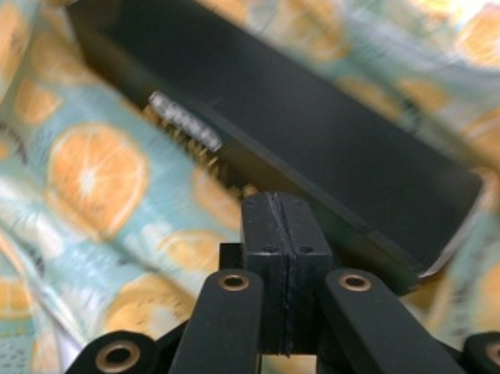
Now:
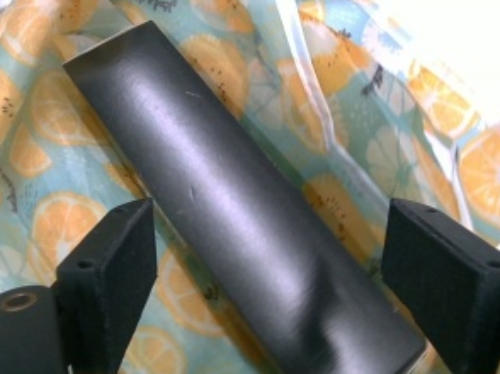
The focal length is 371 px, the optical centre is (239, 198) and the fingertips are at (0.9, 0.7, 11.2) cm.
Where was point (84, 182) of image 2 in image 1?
[100, 113]
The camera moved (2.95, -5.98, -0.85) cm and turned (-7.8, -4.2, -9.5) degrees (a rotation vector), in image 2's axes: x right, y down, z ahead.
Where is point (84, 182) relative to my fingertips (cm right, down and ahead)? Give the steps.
Same point in image 1: (100, 113)
Lens distortion: small
With the camera's turn undone = (100, 113) rotated by (7.8, 4.2, 9.5) degrees = (145, 40)
Parallax in y = 40 − 182 = -142 px
Pixels from centre = 40 − 198 = -158 px
Depth = (focal length × move down − pixels from centre × move ahead) ÷ parallax = (371 × (-5.98) − (-158) × (-0.85)) ÷ (-142) = (-2218.58 − 134.3) ÷ (-142) = -2352.88 ÷ (-142) = 16.6 cm
Right of the camera = (x − centre x) × depth ÷ focal length = (84 − 239) × 16.6 ÷ 371 = -6.9 cm
Down from the camera = (y − centre y) × depth ÷ focal length = (182 − 198) × 16.6 ÷ 371 = -0.7 cm
Offset = (right, down, depth) − fingertips = (-6.9, -0.7, 16.6) − (0.9, 0.7, 11.2) = (-7.8, -1.4, 5.4) cm
Would the fingertips close on that exact spot? no
